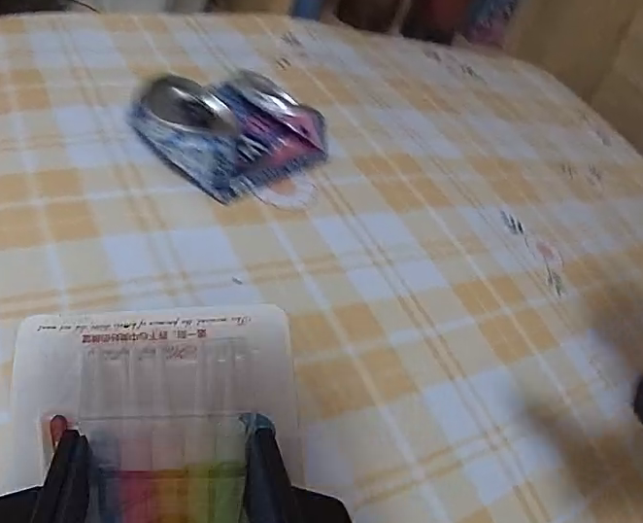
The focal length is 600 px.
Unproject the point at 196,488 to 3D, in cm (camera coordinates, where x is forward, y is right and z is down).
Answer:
(12.5, -2.6, 5.1)

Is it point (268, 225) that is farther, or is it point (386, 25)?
point (386, 25)

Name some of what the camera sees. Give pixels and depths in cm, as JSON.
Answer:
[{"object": "pink wrapper", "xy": [228, 129], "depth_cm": 28.2}]

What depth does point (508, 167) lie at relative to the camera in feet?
1.43

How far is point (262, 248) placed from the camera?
0.883ft

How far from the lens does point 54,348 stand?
0.462ft

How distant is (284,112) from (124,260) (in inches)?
5.43

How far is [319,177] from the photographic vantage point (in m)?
0.33

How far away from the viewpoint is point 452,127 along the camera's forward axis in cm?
44.8

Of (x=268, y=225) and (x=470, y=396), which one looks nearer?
(x=470, y=396)

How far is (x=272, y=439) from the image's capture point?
4.62 inches

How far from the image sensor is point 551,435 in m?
0.25

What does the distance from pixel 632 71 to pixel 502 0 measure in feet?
0.69

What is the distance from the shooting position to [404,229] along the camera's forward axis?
32.1 centimetres

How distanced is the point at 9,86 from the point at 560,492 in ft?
1.15

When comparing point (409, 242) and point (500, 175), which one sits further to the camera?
point (500, 175)

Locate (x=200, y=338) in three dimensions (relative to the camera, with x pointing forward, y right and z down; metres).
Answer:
(0.153, -0.031, 0.020)

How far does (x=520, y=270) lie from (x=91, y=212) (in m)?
0.24
